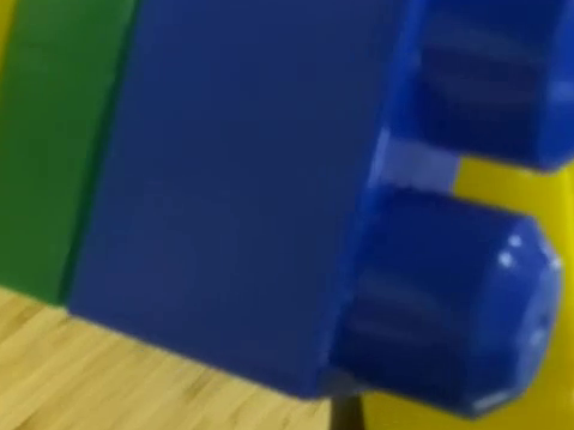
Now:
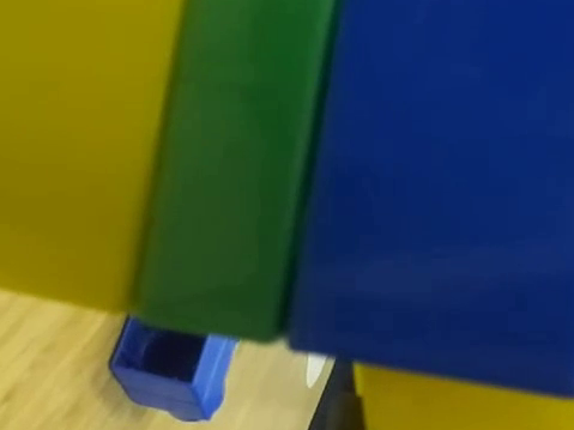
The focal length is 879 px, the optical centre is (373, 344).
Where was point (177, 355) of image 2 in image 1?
hidden
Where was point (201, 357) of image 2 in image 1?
hidden
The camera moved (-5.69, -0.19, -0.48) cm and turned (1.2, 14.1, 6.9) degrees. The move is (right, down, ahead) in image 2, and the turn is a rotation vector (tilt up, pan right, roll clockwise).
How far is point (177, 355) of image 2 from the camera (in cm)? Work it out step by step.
Match in image 1: hidden, so can't triangulate
Depth ≈ 32.1 cm
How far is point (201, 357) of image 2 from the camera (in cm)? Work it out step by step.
Match in image 1: hidden, so can't triangulate
Depth ≈ 31.9 cm
